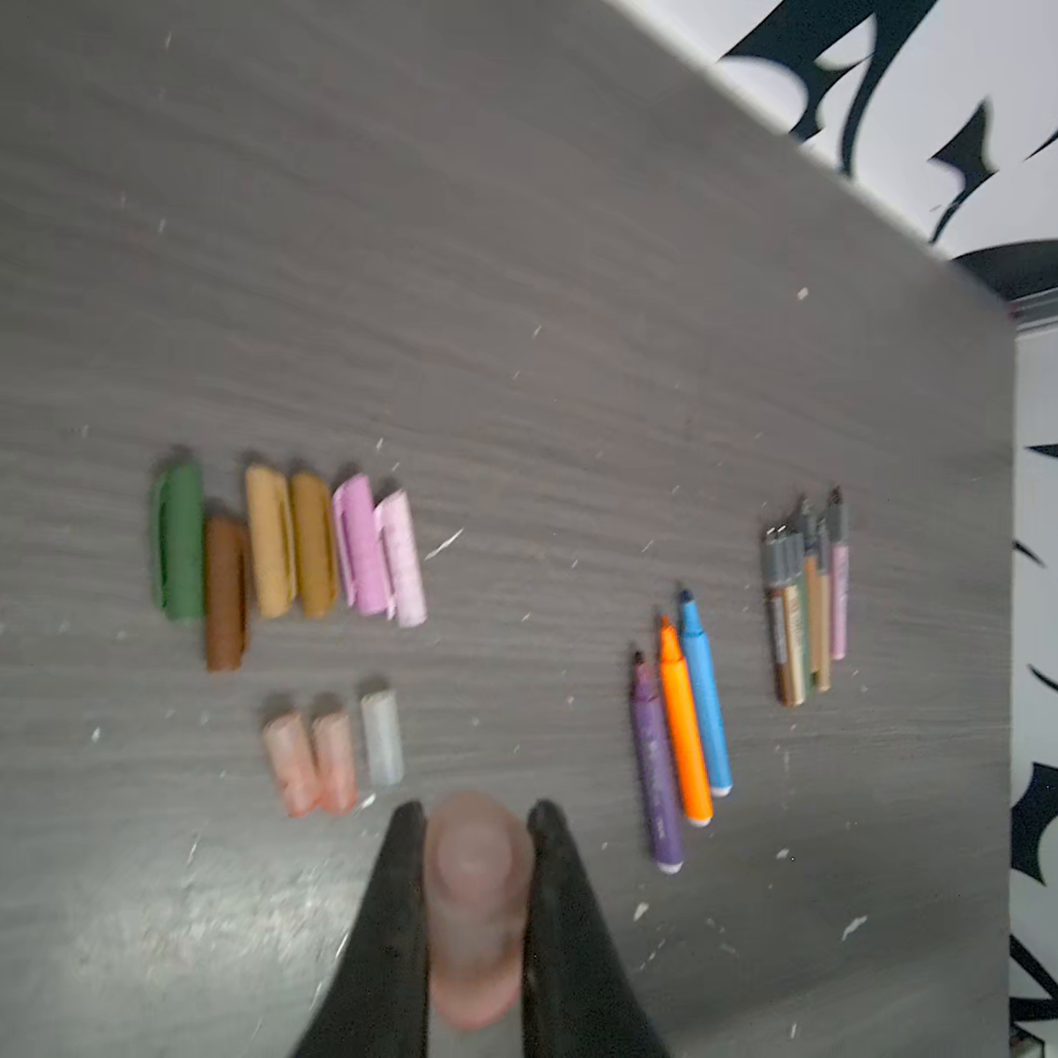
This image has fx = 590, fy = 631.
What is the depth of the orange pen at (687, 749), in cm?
34.0
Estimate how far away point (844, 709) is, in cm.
46.4
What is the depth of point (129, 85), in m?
0.24
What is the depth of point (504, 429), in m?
0.32
